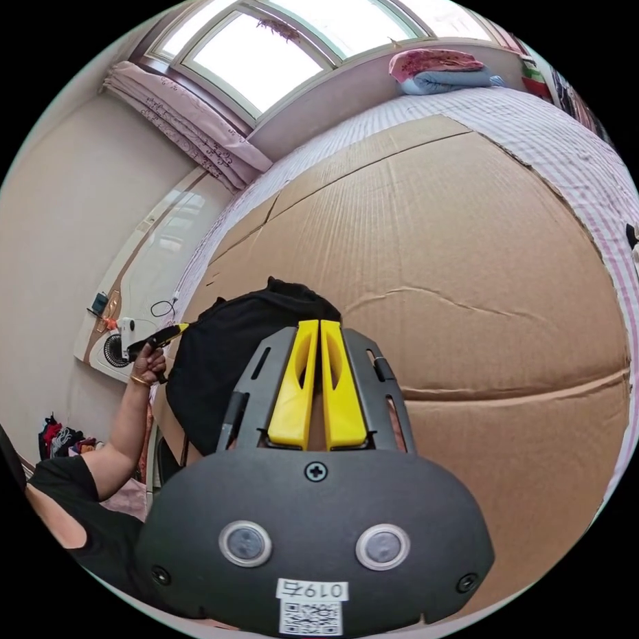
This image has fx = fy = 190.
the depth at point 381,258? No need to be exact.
29 cm
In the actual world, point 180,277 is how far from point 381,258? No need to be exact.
209 cm
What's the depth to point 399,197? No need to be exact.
33 cm
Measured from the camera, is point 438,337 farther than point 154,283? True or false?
false
